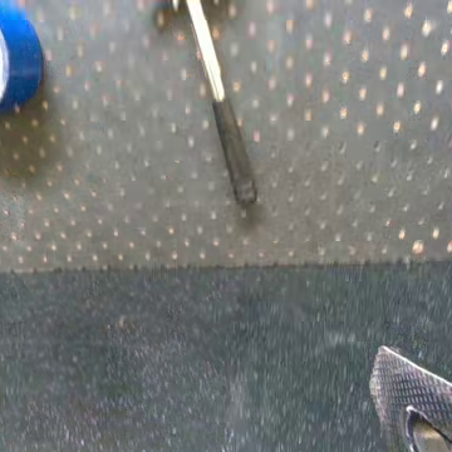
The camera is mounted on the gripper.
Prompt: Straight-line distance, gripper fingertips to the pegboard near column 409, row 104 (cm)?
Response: 27.8 centimeters

